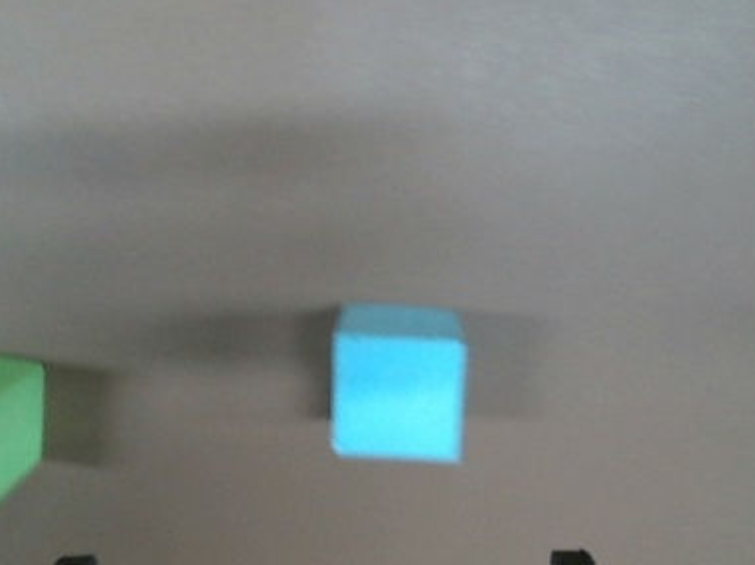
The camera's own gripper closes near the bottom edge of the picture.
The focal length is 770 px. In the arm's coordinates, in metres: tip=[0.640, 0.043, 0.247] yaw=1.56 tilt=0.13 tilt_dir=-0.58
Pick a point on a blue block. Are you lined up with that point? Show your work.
Blue block: pixel (398, 354)
Spot straight below the gripper: (386, 290)
Gap right in the picture ≈ 0.008 m
Gap up in the picture ≈ -0.015 m
Picture right, in the arm's axes = (cos(yaw), sin(yaw)) = (cos(1.56), sin(1.56)) = (0.011, 1.000)
Picture up, in the arm's axes = (-sin(yaw), cos(yaw)) = (-1.000, 0.011)
Move = gap right × picture right + gap up × picture up = 0.008 × (0.011, 1.000) + (-0.015) × (-1.000, 0.011) = (0.015, 0.008) m
Target = tip + move = (0.640, 0.043) + (0.015, 0.008) = (0.655, 0.051) m
Distance to move = √(0.015² + 0.008²) = 0.017 m
Lined up (within 0.02 m)? 0.017 < 0.02, so yes
